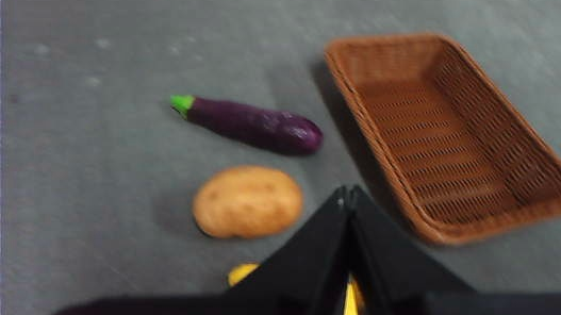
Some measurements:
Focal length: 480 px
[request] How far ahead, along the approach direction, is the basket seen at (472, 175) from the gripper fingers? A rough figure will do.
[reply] about 37cm
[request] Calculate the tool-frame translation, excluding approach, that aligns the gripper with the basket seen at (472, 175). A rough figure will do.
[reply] 14cm right, 20cm down
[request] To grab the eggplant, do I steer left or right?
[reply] left
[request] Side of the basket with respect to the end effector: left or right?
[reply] right
